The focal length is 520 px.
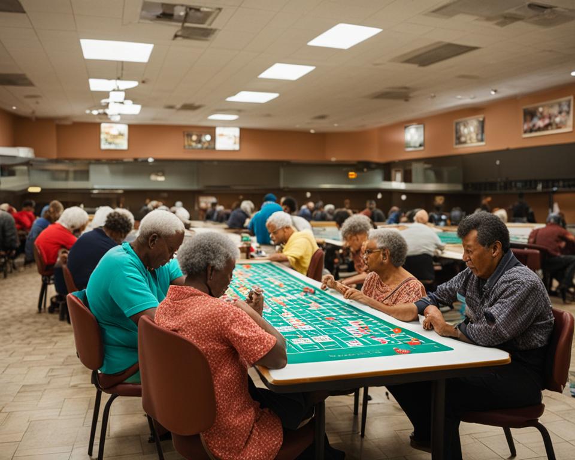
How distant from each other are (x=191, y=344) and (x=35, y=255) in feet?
17.9

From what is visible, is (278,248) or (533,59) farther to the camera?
(533,59)

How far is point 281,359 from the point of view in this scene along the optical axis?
2148 mm

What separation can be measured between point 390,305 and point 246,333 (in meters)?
1.53

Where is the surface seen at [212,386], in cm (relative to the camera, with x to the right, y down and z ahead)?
(-29, 62, 205)

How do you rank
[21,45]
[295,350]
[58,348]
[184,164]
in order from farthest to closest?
[184,164] → [21,45] → [58,348] → [295,350]

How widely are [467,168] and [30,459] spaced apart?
13643mm

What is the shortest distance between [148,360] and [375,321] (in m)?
1.35

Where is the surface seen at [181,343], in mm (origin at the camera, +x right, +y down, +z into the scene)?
(-412, 440, 2023)

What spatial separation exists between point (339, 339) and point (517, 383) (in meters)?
0.89

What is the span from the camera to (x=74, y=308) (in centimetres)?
288

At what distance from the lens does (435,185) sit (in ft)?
52.3

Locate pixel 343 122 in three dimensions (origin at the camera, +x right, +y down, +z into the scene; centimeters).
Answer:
(185, -355, 1723)

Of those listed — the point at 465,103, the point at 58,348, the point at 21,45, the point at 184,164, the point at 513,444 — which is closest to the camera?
the point at 513,444

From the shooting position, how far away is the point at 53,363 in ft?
16.6

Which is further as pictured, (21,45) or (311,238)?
(21,45)

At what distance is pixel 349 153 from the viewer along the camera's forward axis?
20.4 m

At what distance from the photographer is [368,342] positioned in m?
2.58

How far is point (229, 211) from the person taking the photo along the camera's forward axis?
1725 centimetres

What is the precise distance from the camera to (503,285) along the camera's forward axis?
8.50 feet

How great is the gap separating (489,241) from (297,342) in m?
1.12

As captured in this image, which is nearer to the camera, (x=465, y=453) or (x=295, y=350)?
(x=295, y=350)

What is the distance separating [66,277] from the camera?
4508 millimetres
